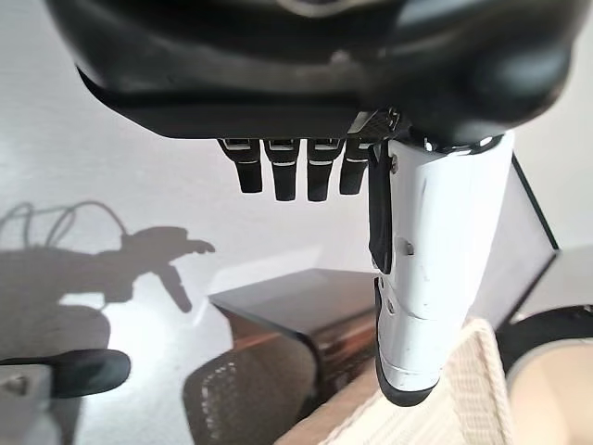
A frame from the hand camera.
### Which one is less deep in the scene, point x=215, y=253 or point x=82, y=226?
point x=82, y=226

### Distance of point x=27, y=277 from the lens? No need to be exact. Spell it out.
nineteen inches

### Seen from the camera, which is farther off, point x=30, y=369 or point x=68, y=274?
point x=68, y=274

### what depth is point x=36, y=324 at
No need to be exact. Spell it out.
eighteen inches

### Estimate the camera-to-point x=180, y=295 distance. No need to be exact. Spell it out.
twenty-three inches

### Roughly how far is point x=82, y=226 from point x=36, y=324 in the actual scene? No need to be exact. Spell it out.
six inches

